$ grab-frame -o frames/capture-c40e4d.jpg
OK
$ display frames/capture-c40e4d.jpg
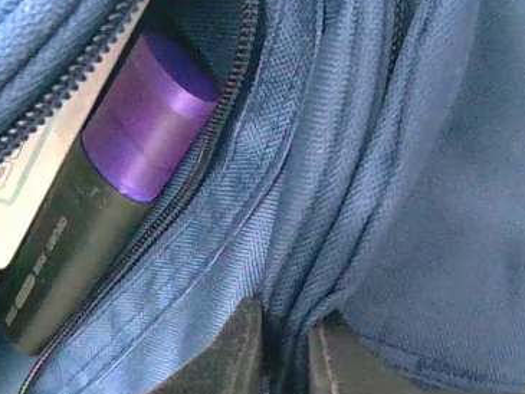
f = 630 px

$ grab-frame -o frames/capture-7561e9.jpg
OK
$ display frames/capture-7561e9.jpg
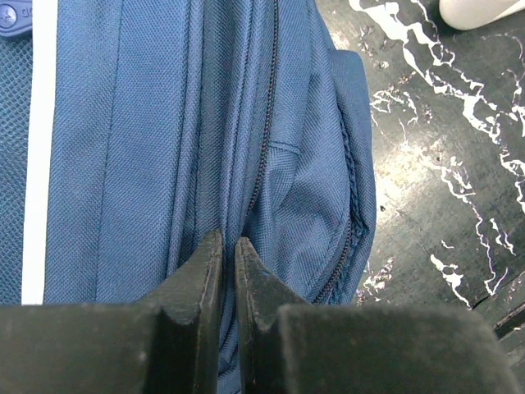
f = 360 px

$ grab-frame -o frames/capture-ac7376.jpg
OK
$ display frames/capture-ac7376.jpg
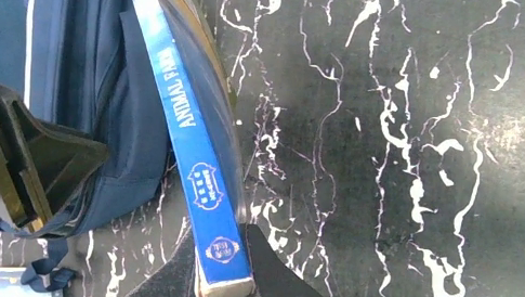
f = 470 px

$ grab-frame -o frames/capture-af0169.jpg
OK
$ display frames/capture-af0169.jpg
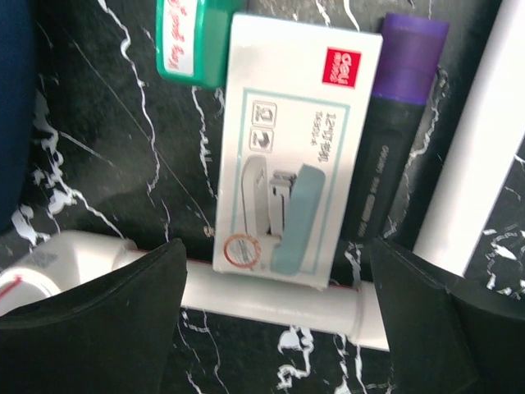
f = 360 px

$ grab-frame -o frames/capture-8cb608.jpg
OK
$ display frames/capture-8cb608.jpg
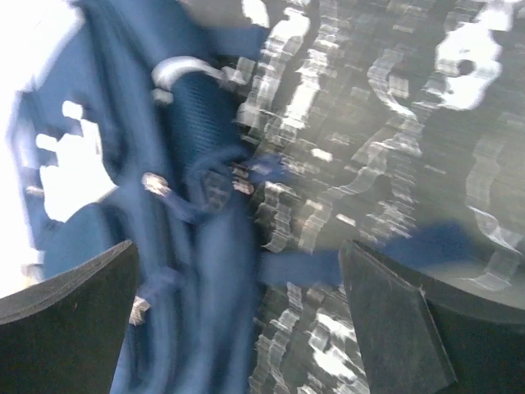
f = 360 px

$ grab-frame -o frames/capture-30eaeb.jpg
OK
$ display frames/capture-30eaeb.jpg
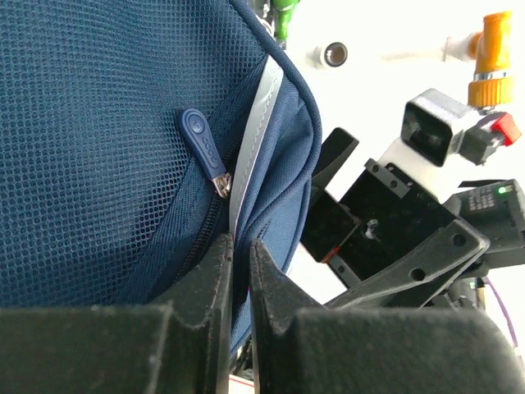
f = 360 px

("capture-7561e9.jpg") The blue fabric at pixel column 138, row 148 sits 127 millimetres from the camera.
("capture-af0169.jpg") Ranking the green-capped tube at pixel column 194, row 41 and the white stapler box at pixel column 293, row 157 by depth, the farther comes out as the white stapler box.
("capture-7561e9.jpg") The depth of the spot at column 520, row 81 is 235 millimetres.
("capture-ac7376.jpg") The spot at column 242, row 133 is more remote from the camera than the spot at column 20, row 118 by 111 millimetres.
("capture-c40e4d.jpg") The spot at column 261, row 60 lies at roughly 130 millimetres from the camera.
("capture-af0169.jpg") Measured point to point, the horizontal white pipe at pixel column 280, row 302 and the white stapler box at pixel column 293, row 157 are 82 millimetres apart.
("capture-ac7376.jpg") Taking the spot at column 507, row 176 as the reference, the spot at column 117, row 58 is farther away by 92 millimetres.
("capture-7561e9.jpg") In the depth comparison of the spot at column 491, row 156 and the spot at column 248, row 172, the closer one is the spot at column 248, row 172.
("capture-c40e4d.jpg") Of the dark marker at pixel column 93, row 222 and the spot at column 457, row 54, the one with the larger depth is the dark marker at pixel column 93, row 222.
